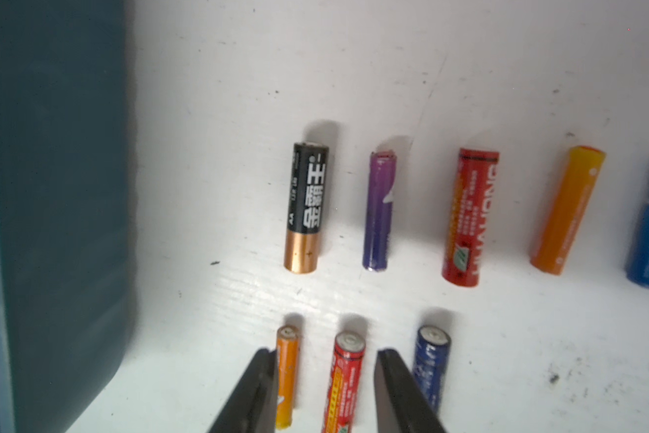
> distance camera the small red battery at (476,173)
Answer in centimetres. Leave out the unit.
11.3
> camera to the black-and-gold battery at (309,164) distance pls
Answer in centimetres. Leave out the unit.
12.2
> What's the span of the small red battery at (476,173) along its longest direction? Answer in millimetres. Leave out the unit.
45
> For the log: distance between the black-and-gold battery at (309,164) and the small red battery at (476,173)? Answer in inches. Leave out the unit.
2.3
